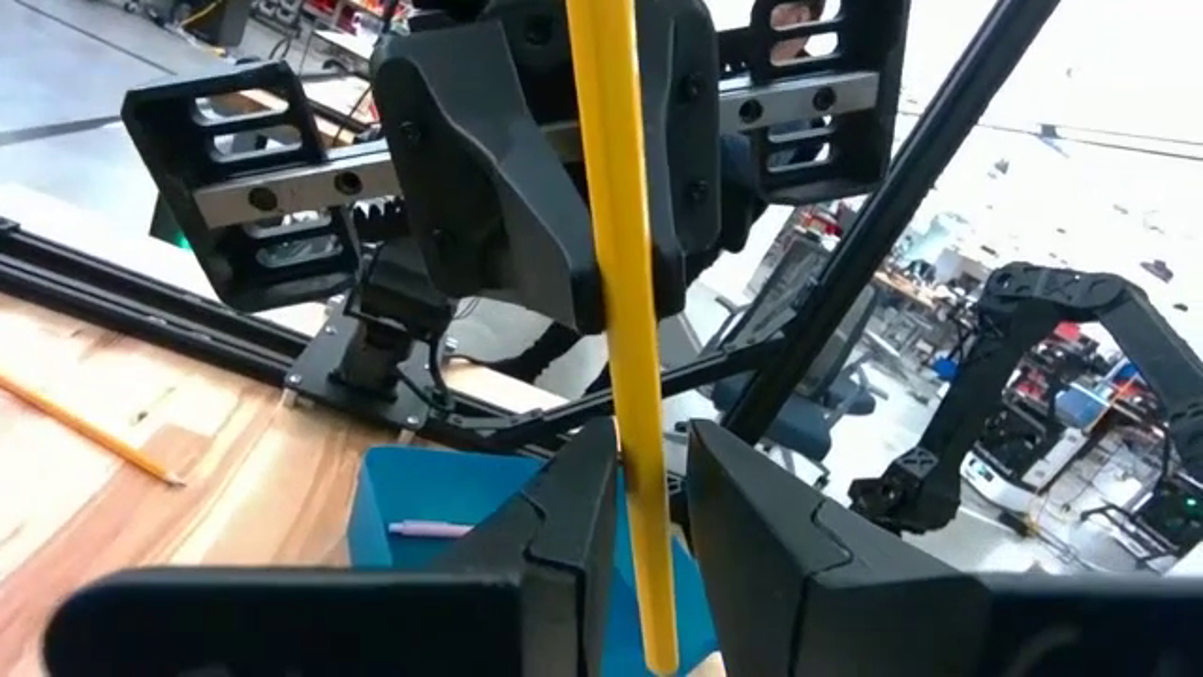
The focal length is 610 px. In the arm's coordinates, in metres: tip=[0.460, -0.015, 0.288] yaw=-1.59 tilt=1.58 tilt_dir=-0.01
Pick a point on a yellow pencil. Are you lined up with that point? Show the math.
Yellow pencil: at (621, 236)
Where the gripper would land if lowered vertically: below the image
Error right in the image ≈ -0.024 m
Error up in the image ≈ -0.002 m
Image right, in the arm's axes = (cos(yaw), sin(yaw)) = (cos(-1.59), sin(-1.59)) = (-0.019, -1.000)
Image up, in the arm's axes = (-sin(yaw), cos(yaw)) = (1.000, -0.019)
Move = error right × image right + error up × image up = -0.024 × (-0.019, -1.000) + (-0.002) × (1.000, -0.019) = (-0.002, 0.024) m
New position = tip + move = (0.460, -0.015) + (-0.002, 0.024) = (0.458, 0.009) m
Distance to move = √((-0.002)² + 0.024²) = 0.024 m
Lined up (within 0.02 m)? 0.024 ≥ 0.02, so no
